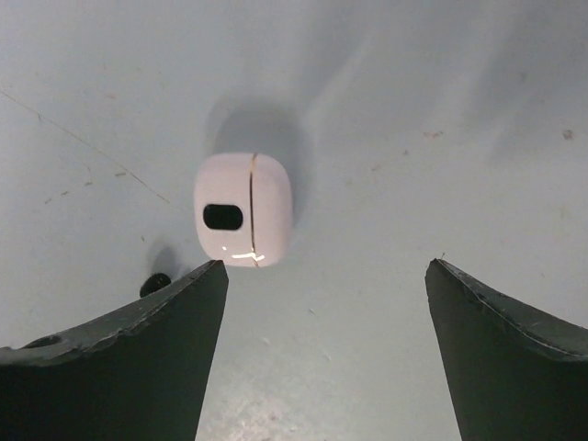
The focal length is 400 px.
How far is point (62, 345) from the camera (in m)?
0.068
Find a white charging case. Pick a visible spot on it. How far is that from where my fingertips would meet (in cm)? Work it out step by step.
Where the fingertips would meet: pixel (326, 267), depth ≈ 14.9 cm
White charging case: pixel (242, 183), depth ≈ 17.0 cm
Ahead = object depth − fingertip depth = 17.0 − 14.9 = 2.1 cm
Right of the fingertips ≈ -3.6 cm
Down from the fingertips ≈ -3.4 cm
Total distance = √(ahead² + right² + down²) = √(2.1² + (-3.6)² + (-3.4)²) = 5.4 cm
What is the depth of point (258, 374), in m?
0.226
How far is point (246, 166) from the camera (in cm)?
17.1
